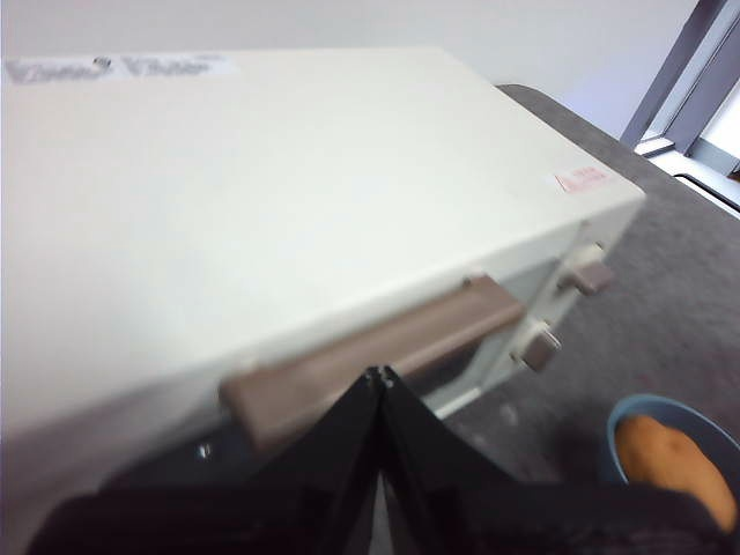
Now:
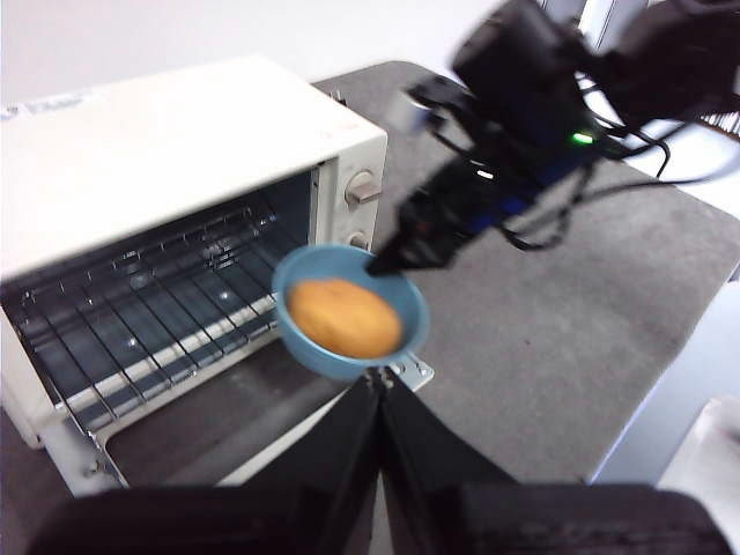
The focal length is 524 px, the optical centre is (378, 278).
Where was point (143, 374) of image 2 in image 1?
hidden
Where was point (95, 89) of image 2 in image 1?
[225, 56]
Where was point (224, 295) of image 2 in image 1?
hidden
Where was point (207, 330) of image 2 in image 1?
hidden
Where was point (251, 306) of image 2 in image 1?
hidden
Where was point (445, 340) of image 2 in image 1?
hidden
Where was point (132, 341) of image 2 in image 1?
hidden
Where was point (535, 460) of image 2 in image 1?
out of view
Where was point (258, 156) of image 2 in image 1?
[478, 204]
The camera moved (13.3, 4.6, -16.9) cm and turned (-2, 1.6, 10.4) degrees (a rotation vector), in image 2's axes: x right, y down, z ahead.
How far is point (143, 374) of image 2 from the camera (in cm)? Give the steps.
In image 1: hidden, so can't triangulate
Depth: about 45.9 cm
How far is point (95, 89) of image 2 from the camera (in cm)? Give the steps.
In image 1: (225, 56)
Lens distortion: small
With the camera's turn undone = (225, 56) rotated by (2, -1.6, -10.4) degrees = (166, 66)
Parallax in x = 166 - 95 = 71 px
Pixels from centre = 166 - 378 = -212 px
Depth = (focal length * move right - pixels from centre * move ahead) / parallax = (524 * 13.3 - (-212) * (-16.9)) / 71 = (6969.2 - 3582.8) / 71 = 3386.4 / 71 = 47.7 cm
